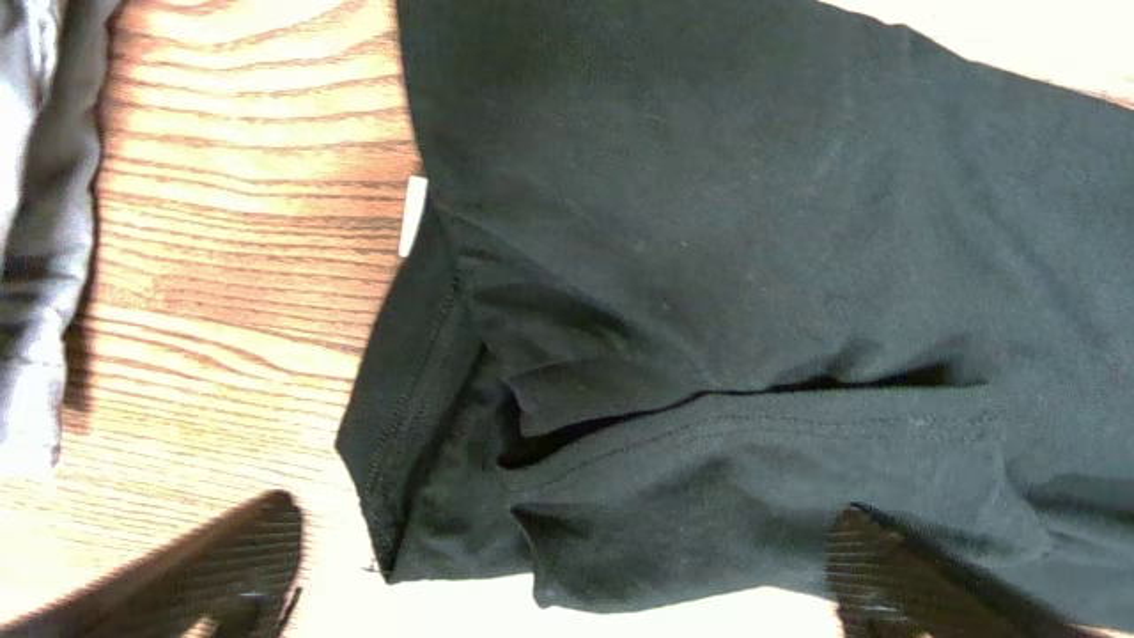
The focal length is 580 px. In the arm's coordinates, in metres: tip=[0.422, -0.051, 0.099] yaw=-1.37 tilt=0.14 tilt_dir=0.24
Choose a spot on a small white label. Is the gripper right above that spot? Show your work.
Small white label: at (413, 217)
Spot straight below the gripper: (569, 344)
Offset right in the picture ~ -0.051 m
Offset up in the picture ~ 0.036 m
Picture right, in the arm's axes = (cos(yaw), sin(yaw)) = (cos(-1.37), sin(-1.37)) = (0.199, -0.980)
Picture up, in the arm's axes = (-sin(yaw), cos(yaw)) = (0.980, 0.199)
Move = offset right * picture right + offset up * picture up = -0.051 * (0.199, -0.980) + 0.036 * (0.980, 0.199) = (0.025, 0.057) m
New position = tip + move = (0.422, -0.051) + (0.025, 0.057) = (0.447, 0.006) m
Distance to move = sqrt(0.025**2 + 0.057**2) = 0.062 m
Lined up (within 0.02 m)? 0.062 >= 0.02, so no
